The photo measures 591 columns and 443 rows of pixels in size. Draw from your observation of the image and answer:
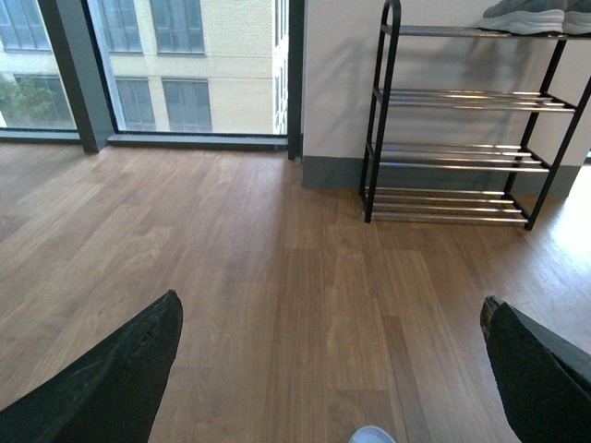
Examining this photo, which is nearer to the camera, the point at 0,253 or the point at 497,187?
the point at 0,253

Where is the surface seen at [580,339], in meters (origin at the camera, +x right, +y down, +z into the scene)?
(0.554, 0.220, 0.710)

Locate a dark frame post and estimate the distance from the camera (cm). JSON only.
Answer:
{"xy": [75, 75], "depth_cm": 145.6}

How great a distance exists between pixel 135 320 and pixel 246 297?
2.420ft

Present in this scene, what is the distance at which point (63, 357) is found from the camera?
668 mm

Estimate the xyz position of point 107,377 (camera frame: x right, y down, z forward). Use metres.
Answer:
(-0.035, 0.028, 0.068)

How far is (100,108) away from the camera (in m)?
1.58

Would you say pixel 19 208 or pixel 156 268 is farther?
pixel 19 208

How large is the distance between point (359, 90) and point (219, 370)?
0.86 meters

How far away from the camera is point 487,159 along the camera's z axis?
3.848ft

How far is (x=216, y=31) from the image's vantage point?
4.780 feet

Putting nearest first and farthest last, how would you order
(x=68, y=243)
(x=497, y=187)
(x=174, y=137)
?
1. (x=68, y=243)
2. (x=497, y=187)
3. (x=174, y=137)

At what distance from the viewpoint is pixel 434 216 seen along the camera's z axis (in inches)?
42.89

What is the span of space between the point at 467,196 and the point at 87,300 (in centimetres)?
113.5

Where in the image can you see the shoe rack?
[462,157]

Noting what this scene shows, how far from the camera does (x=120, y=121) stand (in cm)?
167.6

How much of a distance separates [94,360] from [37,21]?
75.59 inches

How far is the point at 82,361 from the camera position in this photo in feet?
0.23

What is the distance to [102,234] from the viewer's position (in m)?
1.01
